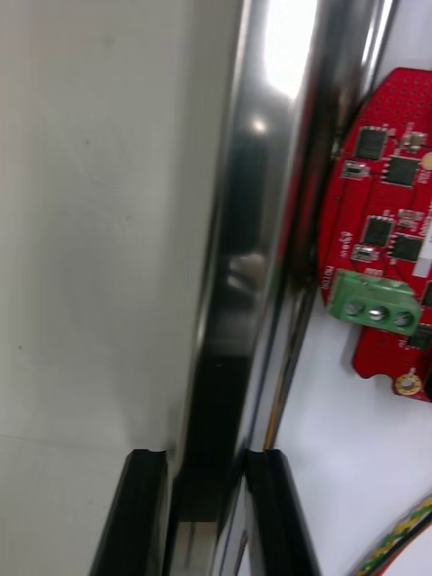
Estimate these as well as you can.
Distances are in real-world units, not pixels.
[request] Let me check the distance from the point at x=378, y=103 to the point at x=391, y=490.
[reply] 11.0 centimeters
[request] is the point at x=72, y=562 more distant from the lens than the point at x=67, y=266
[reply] Yes
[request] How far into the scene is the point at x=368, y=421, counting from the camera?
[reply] 10.2 centimeters
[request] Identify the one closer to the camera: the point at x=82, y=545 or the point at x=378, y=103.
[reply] The point at x=378, y=103
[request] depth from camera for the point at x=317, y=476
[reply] 10.9 centimeters
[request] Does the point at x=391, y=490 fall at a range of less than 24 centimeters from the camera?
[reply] Yes
